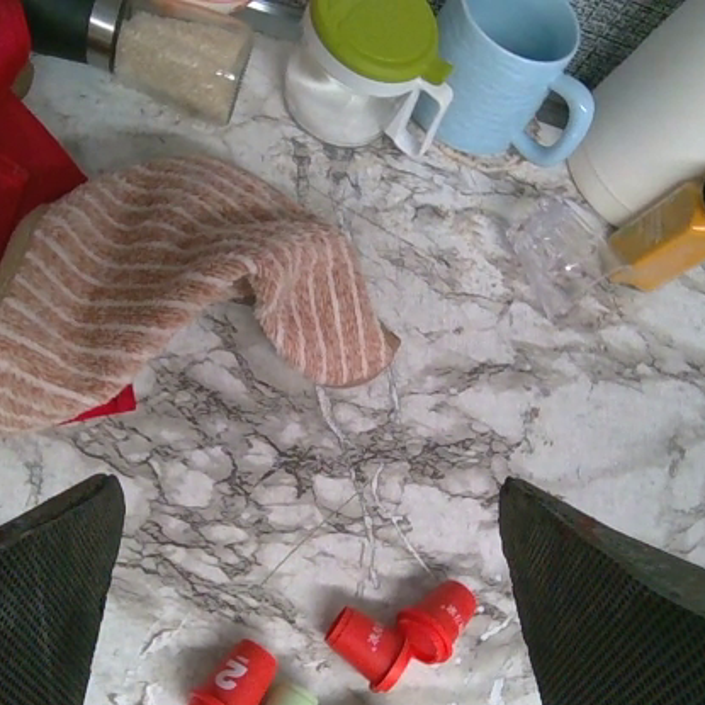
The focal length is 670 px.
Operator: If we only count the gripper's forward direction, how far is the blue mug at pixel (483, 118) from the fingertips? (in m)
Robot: 0.37 metres
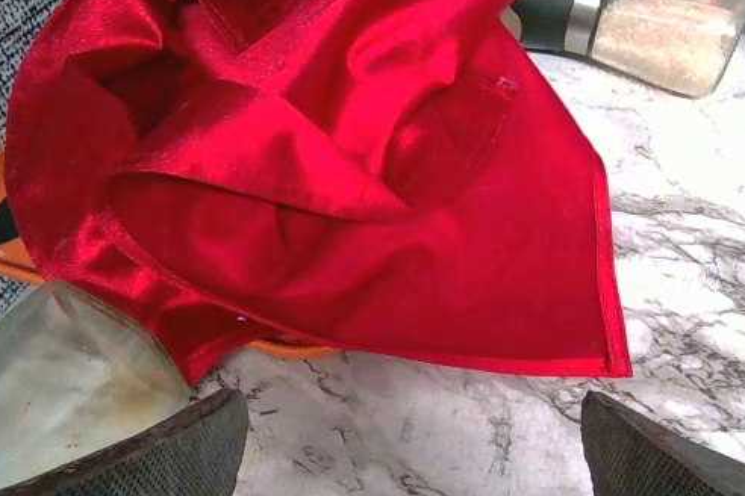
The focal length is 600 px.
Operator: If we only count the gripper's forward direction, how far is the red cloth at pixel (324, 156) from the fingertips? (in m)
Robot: 0.10 metres
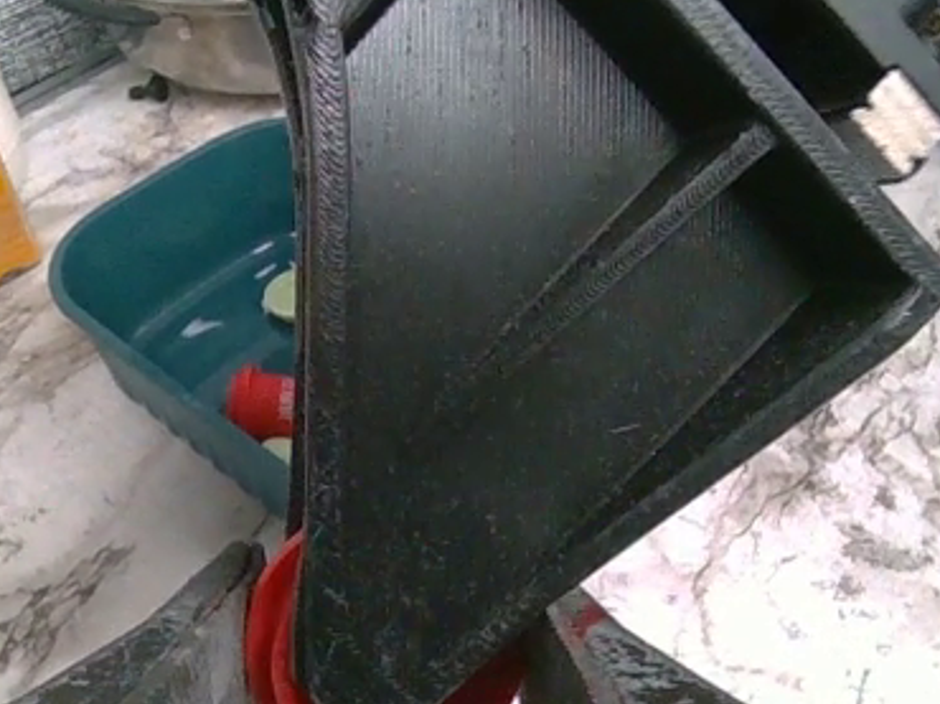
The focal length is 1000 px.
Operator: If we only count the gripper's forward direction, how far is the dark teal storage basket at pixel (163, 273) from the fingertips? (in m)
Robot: 0.28 metres
